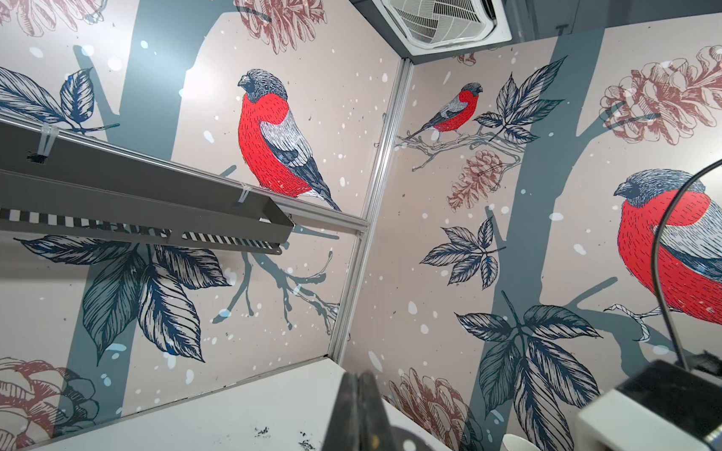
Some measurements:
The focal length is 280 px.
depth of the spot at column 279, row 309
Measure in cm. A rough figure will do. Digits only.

78

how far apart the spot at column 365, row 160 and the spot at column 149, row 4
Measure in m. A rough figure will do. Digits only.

0.61

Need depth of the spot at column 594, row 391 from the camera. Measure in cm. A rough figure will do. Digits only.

57

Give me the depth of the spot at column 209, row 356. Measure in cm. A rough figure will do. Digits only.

64

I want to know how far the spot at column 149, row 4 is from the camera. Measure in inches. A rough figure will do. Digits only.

18

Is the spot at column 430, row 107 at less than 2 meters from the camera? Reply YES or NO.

YES

